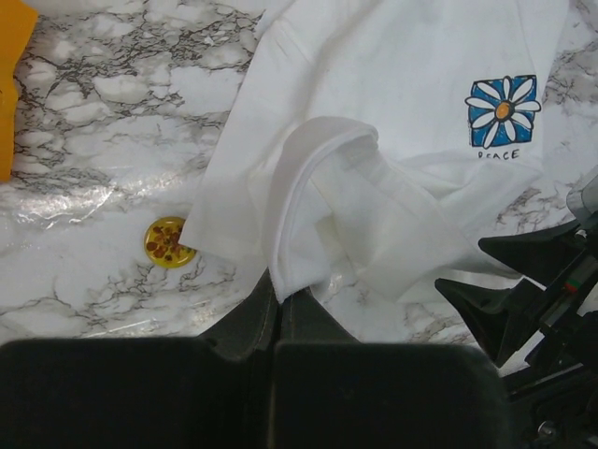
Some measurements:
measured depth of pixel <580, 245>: 9.4 in
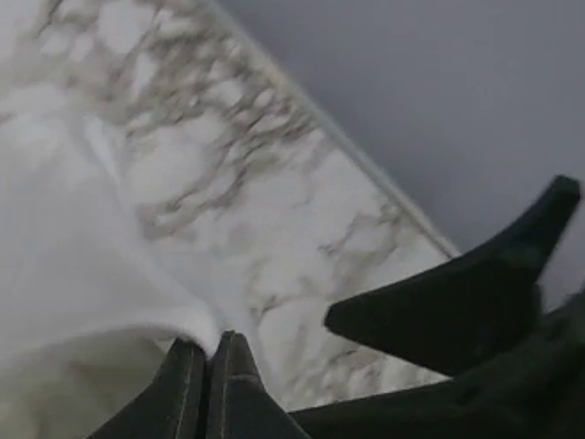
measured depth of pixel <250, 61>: 23.3 in
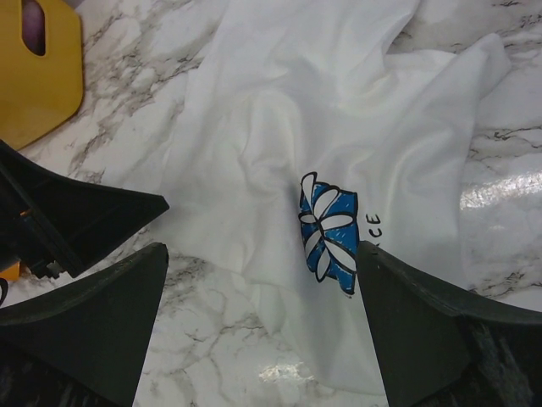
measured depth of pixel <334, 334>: 8.8 in
